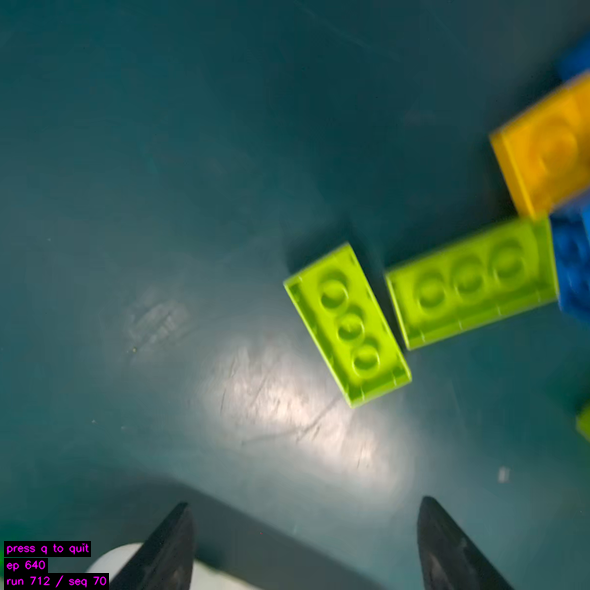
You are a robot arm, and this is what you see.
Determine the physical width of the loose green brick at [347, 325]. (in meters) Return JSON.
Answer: {"value_m": 0.033}
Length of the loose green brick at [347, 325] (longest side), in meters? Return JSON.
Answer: {"value_m": 0.066}
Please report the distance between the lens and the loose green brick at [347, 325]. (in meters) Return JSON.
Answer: {"value_m": 0.150}
